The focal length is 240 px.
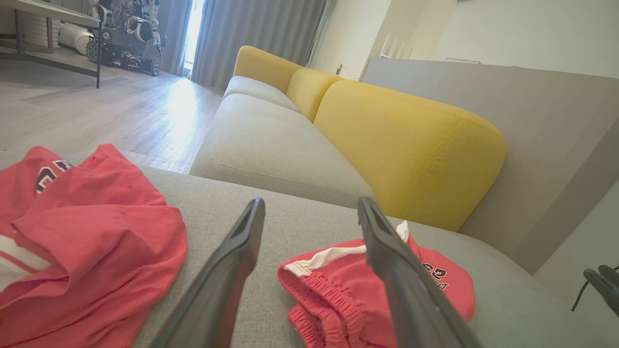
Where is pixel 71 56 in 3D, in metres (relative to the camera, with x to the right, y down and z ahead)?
(-2.384, -1.285, 2.216)

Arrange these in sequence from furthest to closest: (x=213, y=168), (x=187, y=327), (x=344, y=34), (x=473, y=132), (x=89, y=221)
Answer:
(x=344, y=34), (x=473, y=132), (x=213, y=168), (x=89, y=221), (x=187, y=327)

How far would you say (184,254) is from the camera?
24.1 centimetres

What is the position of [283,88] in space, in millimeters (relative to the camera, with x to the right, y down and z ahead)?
(-306, -1108, 2715)

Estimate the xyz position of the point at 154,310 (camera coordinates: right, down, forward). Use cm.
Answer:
(-13.2, 10.7, 19.6)

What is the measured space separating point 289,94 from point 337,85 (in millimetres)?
1153

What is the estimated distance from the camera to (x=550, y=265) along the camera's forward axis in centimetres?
80.0

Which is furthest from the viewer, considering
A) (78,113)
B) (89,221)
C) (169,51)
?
(169,51)

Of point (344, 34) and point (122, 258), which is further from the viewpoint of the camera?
point (344, 34)

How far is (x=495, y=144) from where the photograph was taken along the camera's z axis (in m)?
0.703

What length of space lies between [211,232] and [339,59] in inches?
96.76

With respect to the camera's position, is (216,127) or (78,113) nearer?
(216,127)

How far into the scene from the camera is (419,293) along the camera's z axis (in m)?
0.062

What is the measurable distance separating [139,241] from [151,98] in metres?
2.231

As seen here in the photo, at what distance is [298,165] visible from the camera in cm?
70.1

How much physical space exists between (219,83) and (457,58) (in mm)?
3024

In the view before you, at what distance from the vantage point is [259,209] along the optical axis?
10.0 centimetres

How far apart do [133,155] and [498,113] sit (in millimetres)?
1529

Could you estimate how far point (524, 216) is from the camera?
695mm

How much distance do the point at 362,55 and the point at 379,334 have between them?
2087 millimetres

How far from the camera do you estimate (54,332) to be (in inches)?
5.56

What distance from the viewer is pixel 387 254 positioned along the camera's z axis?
7.7 centimetres
